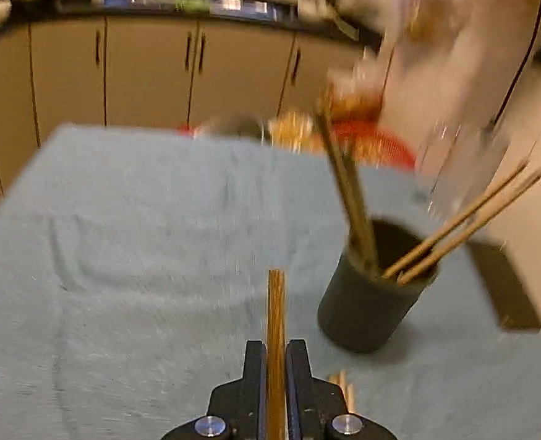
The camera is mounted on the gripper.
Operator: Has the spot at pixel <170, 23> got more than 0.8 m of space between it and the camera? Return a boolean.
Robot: true
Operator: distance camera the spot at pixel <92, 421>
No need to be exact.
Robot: 0.22 m
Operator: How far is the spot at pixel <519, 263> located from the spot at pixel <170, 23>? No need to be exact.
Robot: 1.34 m
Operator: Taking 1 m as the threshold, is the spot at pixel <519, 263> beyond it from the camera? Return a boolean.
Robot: false
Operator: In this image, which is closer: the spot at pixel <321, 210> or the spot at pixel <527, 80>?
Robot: the spot at pixel <321, 210>
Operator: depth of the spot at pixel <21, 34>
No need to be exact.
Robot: 1.12 m
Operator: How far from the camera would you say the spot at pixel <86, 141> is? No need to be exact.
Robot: 0.52 m
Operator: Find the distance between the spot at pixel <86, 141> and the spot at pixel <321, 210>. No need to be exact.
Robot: 0.36 m
